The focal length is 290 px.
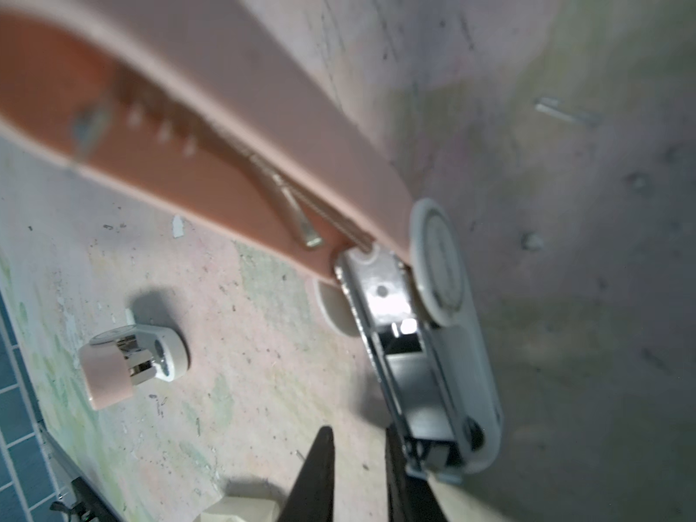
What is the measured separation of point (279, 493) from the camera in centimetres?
14.0

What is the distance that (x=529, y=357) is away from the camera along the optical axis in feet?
0.223

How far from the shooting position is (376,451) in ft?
0.328

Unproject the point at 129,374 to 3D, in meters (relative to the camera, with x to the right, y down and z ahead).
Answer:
(-0.109, 0.053, 0.147)

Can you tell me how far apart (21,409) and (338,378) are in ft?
2.426

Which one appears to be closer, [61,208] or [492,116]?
[492,116]

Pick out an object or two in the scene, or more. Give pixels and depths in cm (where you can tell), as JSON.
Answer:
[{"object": "staples", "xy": [567, 111], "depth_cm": 5.7}, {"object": "open pink stapler", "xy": [422, 344]}]

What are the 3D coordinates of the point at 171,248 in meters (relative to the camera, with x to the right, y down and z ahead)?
(-0.088, -0.005, 0.151)

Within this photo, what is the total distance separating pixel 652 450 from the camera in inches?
2.25

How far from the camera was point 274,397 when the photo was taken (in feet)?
0.415

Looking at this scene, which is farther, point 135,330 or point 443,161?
point 135,330

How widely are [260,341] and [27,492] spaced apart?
764 mm

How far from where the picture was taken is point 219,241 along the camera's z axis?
5.02 inches

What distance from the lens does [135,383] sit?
150 mm

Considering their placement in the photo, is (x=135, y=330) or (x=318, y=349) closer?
(x=318, y=349)

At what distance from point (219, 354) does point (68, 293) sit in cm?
21.8

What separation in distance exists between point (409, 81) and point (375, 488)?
122mm

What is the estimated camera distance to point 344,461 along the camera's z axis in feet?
0.360
